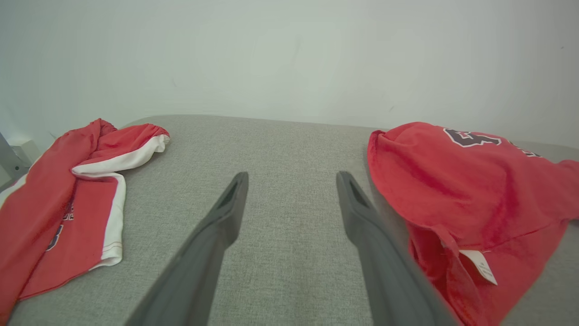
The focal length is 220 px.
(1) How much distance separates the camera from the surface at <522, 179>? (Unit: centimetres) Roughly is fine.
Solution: 22 centimetres
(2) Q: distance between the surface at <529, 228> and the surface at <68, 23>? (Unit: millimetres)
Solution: 909 millimetres
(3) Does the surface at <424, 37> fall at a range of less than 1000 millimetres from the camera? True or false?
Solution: true
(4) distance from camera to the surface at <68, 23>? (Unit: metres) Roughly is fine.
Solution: 0.48 metres
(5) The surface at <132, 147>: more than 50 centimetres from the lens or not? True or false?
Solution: false
